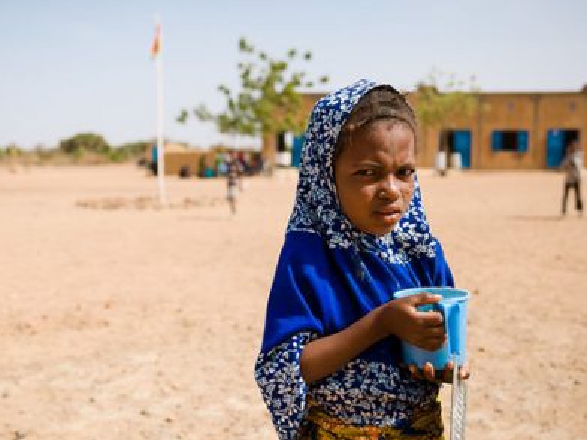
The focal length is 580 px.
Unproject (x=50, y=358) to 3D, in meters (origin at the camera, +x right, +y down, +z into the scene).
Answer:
(-1.93, 1.10, 4.49)

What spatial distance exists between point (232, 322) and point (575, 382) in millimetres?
2836

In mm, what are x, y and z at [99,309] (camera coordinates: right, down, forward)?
(-2007, 926, 5883)

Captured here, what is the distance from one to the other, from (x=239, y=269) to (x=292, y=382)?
6648mm

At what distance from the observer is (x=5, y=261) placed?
27.8ft

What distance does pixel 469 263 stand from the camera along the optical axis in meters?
8.20

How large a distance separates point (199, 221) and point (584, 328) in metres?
9.55

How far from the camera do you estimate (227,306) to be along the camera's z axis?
5996mm

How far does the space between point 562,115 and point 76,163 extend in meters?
45.2

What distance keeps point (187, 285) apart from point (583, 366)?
168 inches

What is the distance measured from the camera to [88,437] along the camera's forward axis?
3.25 metres

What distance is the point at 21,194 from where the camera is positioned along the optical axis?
22007 mm

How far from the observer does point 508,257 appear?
8632mm

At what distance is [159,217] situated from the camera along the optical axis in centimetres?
1458

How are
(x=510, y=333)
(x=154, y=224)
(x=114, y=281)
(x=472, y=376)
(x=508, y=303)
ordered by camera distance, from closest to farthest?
(x=472, y=376), (x=510, y=333), (x=508, y=303), (x=114, y=281), (x=154, y=224)

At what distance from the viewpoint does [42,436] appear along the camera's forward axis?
3258mm

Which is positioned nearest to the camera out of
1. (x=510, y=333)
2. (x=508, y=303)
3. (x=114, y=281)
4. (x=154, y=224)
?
(x=510, y=333)

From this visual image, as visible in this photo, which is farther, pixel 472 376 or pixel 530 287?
pixel 530 287

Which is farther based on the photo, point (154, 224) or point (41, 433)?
point (154, 224)

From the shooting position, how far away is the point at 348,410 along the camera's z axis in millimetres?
1380

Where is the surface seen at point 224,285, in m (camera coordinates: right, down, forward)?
(-0.83, 0.79, 6.94)

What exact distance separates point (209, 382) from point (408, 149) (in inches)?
121

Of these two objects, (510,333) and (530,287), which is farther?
(530,287)
